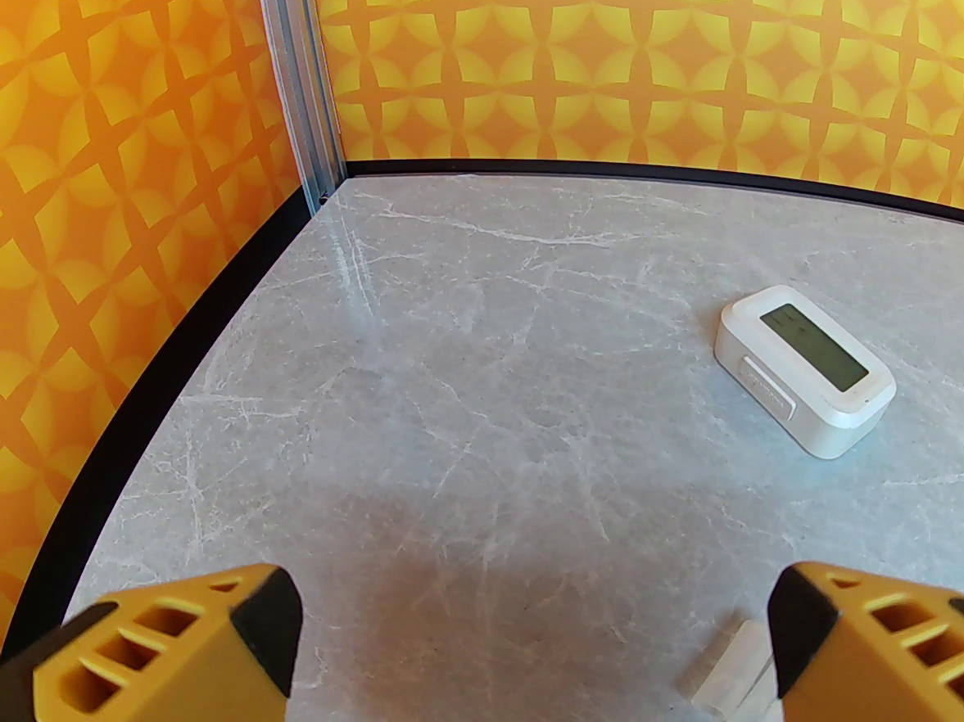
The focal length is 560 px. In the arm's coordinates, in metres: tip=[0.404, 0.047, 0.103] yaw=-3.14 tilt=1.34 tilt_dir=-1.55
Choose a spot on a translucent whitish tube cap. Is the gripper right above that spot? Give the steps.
Translucent whitish tube cap: at (737, 691)
Going straight down, the gripper lands at: (518, 681)
Error right in the picture ≈ 0.073 m
Error up in the picture ≈ -0.015 m
Picture right, in the arm's axes = (cos(yaw), sin(yaw)) = (cos(-3.14), sin(-3.14)) = (-1.000, -0.002)
Picture up, in the arm's axes = (-sin(yaw), cos(yaw)) = (0.002, -1.000)
Move = error right * picture right + error up * picture up = 0.073 * (-1.000, -0.002) + (-0.015) * (0.002, -1.000) = (-0.073, 0.015) m
Target = tip + move = (0.404, 0.047) + (-0.073, 0.015) = (0.331, 0.062) m
Distance to move = sqrt((-0.073)^2 + 0.015^2) = 0.075 m
Lined up (within 0.02 m)? 0.075 >= 0.02, so no
